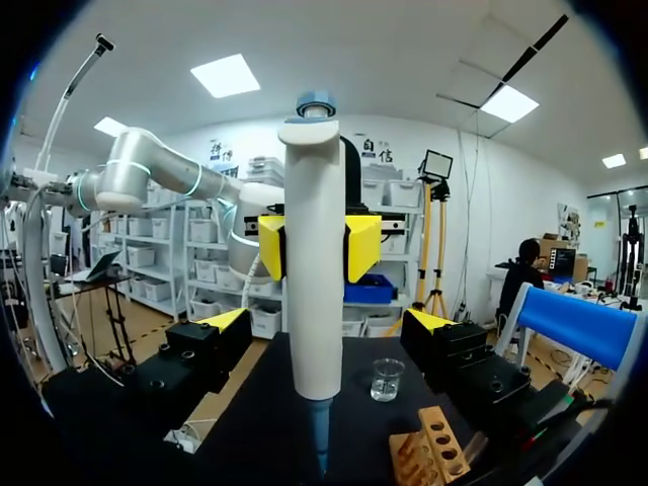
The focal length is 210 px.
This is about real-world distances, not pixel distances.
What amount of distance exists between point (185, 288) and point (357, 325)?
184.3cm

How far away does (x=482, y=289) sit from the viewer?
7.345ft

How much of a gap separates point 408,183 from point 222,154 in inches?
90.53

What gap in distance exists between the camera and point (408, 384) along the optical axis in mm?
390

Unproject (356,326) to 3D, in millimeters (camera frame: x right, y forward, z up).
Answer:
(261, 1814, -819)

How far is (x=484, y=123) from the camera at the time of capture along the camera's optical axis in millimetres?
1936

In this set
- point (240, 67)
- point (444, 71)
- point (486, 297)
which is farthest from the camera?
point (486, 297)

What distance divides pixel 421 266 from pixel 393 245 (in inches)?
12.23

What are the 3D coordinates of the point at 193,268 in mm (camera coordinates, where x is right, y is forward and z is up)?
(-1636, 2215, -393)

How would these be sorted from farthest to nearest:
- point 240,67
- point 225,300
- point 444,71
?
point 225,300, point 240,67, point 444,71

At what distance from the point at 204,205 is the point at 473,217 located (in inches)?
123.86

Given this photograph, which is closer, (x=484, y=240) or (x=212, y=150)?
(x=484, y=240)

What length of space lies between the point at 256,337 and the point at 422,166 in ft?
7.381

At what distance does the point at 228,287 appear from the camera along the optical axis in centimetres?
182.3

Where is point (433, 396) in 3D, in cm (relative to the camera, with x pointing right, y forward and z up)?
(23.2, 32.7, -35.1)

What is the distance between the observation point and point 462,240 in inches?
88.67

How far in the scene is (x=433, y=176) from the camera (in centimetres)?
159.7

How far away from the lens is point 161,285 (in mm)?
2119

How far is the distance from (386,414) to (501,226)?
9.972 feet

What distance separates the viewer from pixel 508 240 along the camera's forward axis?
2.225 meters

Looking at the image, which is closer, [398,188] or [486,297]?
[398,188]

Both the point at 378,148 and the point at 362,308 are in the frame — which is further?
the point at 378,148

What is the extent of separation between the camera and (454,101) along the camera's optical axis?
1.725m
